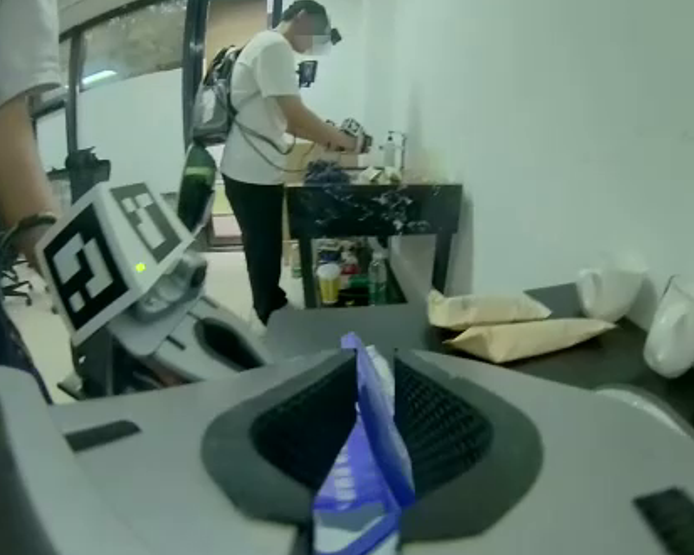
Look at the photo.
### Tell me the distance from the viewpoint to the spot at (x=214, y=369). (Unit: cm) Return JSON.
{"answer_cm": 15.2}

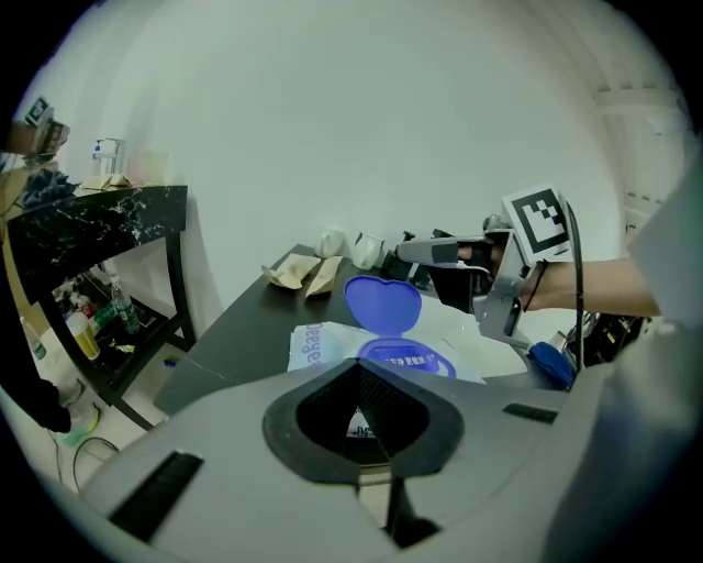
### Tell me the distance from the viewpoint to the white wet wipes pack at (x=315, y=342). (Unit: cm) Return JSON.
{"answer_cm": 14.1}

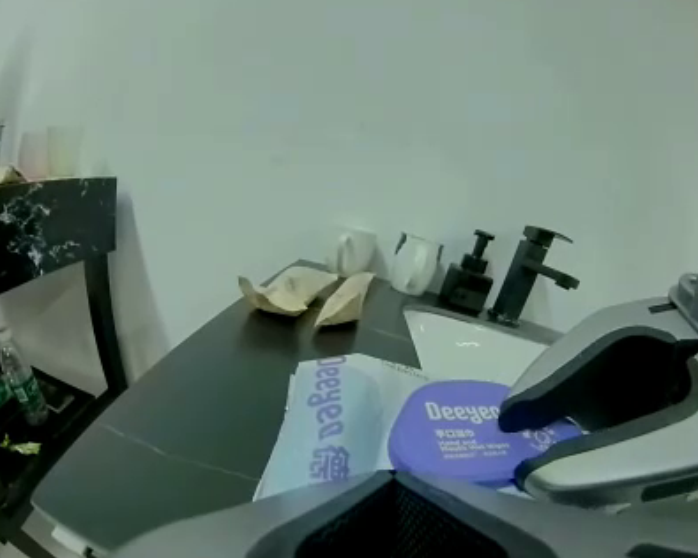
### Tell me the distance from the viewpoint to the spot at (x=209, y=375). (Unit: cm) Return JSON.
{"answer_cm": 14.3}

